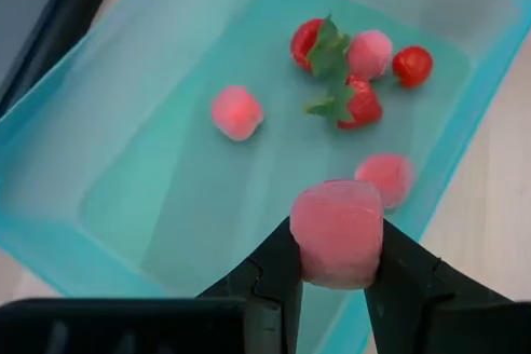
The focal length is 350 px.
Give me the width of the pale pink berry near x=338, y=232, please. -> That'd be about 2.2 cm.
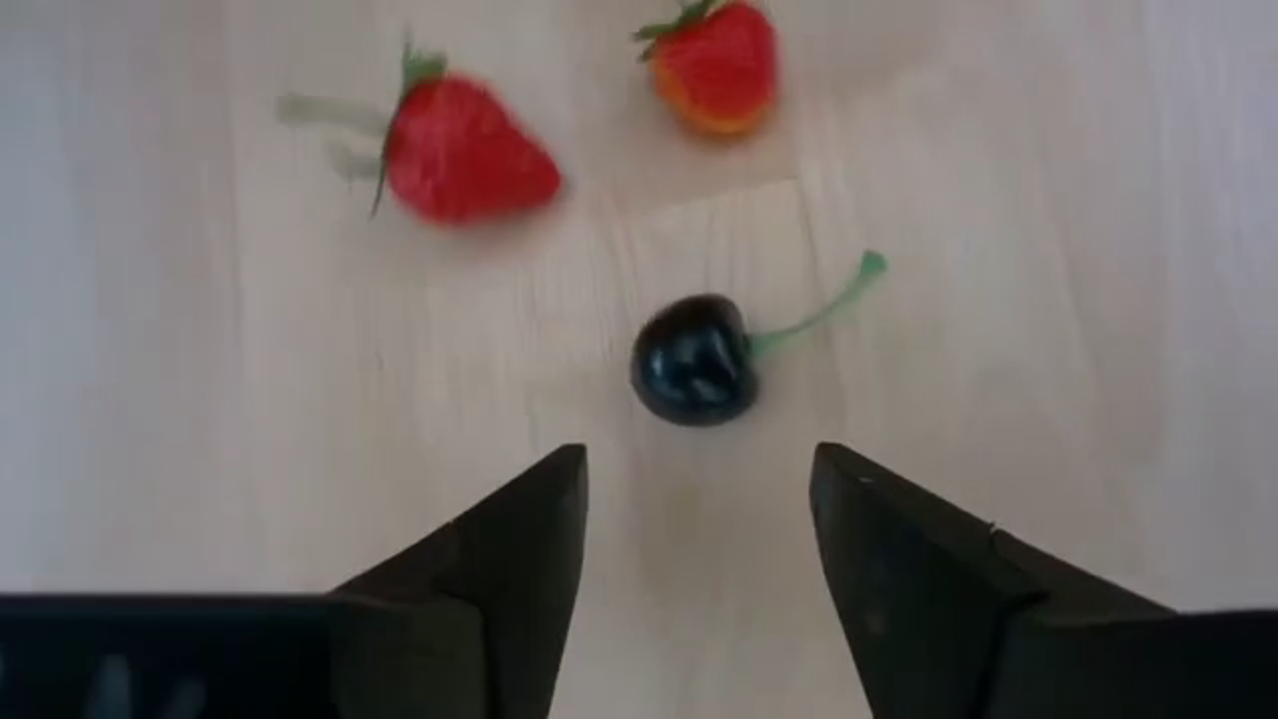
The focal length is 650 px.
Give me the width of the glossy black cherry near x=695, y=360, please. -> That'd be about 2.5 cm.
